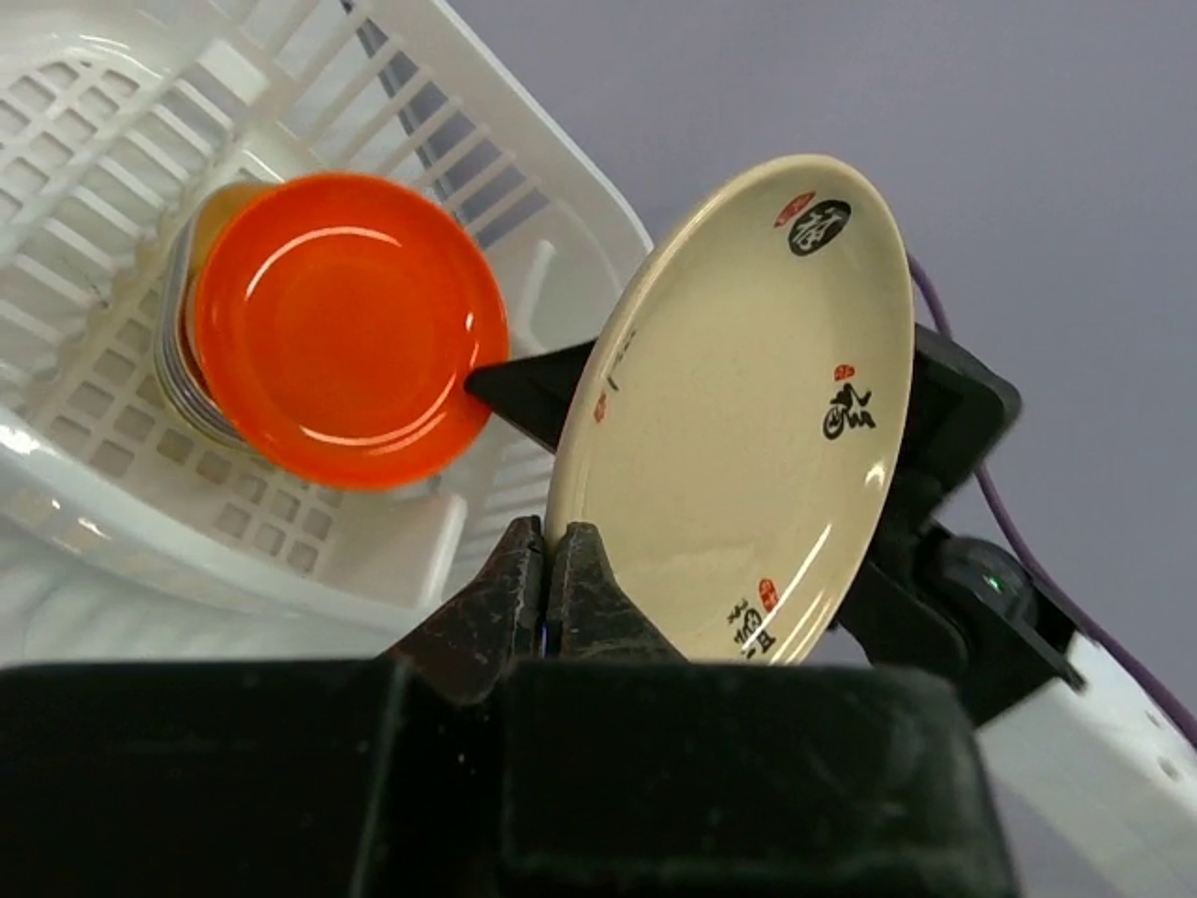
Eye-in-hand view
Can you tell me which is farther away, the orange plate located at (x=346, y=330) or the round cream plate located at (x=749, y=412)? orange plate
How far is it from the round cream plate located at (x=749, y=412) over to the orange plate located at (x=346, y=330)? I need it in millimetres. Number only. 243
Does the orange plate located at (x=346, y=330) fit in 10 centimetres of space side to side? nope
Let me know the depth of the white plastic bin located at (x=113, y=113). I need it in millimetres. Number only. 399
